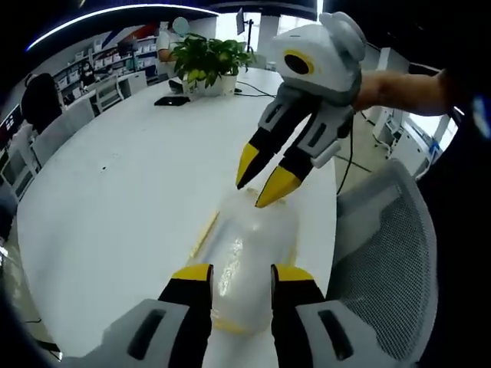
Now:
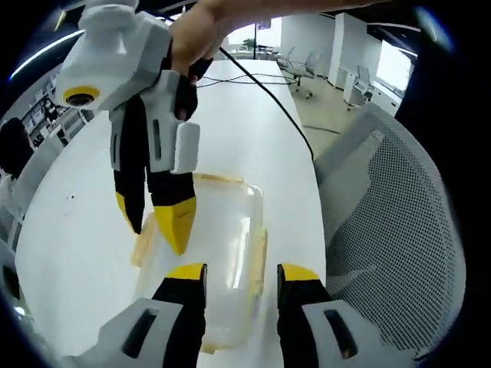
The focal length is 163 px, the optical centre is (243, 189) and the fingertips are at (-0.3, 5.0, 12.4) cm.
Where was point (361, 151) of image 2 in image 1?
[379, 199]
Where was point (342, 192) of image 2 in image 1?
[355, 228]
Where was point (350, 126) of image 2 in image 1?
[377, 175]
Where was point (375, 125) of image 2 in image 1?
[396, 182]
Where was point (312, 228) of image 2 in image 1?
[326, 251]
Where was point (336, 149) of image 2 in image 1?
[359, 192]
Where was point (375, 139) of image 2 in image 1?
[392, 191]
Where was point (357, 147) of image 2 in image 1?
[377, 195]
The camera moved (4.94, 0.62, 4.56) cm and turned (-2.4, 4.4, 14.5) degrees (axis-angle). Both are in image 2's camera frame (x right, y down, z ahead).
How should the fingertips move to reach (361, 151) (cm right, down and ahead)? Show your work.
In image 1: (379, 199)
Lens distortion: too large to triangulate
Depth ≈ 20.1 cm
Right of the camera ≈ 18.7 cm
Down from the camera ≈ -6.1 cm
Offset = (right, down, depth) - fingertips = (18.7, -6.1, 20.1) - (-0.3, 5.0, 12.4) = (19.0, -11.1, 7.7) cm
If I closed now, would that point be between the fingertips? no
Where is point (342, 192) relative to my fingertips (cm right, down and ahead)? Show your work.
In image 1: (355, 228)
Lens distortion: too large to triangulate
Depth ≈ 24.3 cm
Right of the camera ≈ 17.1 cm
Down from the camera ≈ 0.4 cm
Offset = (right, down, depth) - fingertips = (17.1, 0.4, 24.3) - (-0.3, 5.0, 12.4) = (17.4, -4.6, 11.9) cm
If I closed now, would that point be between the fingertips? no
